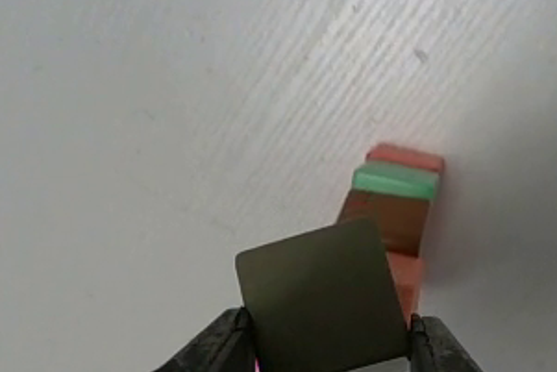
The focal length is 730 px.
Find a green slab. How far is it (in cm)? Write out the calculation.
Location: (393, 178)
Opposite edges: (354, 173), (438, 186)
Size in the image = √((438 - 354)² + (186 - 173)²) = 85 px
Physical size ≈ 3.1 cm
Depth = focal length × physical size / size in the image = 730 × 3.1 / 85 = 26.6 cm
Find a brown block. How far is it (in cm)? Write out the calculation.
Location: (400, 215)
Opposite edges: (341, 211), (424, 229)
Size in the image = √((424 - 341)² + (229 - 211)²) = 85 px
Physical size ≈ 2.9 cm
Depth = focal length × physical size / size in the image = 730 × 2.9 / 85 = 24.9 cm
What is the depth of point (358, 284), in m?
0.14
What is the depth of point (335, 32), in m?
0.31
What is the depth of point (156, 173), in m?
0.34
